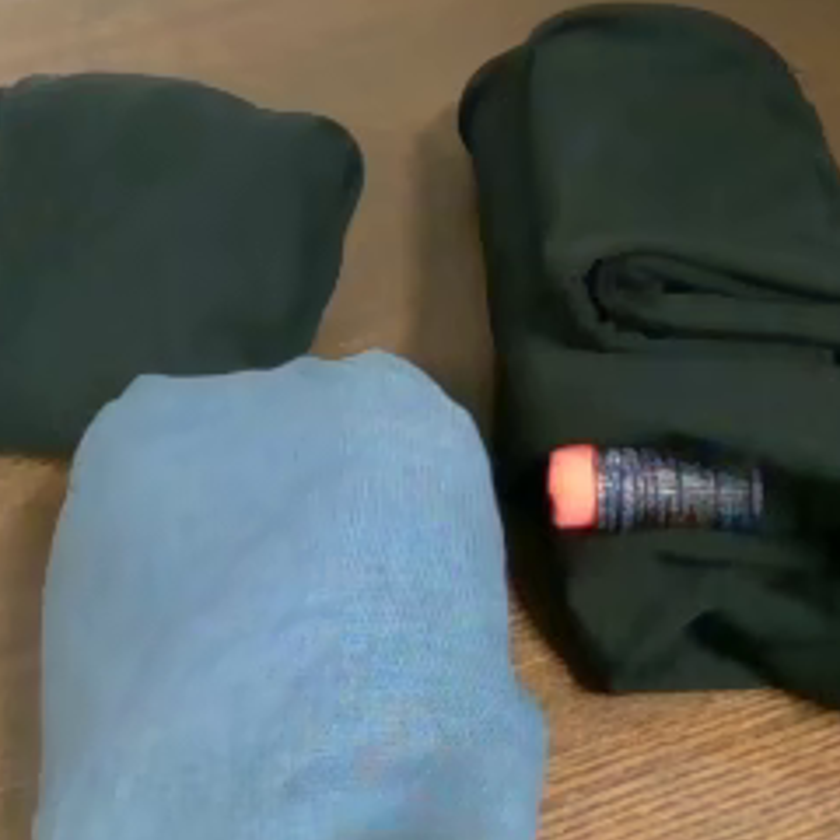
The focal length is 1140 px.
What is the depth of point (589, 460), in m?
0.24
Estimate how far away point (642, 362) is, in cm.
25.5
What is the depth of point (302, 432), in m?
0.22
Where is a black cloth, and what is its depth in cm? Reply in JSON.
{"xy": [708, 309], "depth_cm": 25.9}
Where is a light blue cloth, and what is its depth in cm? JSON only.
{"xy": [288, 799], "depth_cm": 18.2}
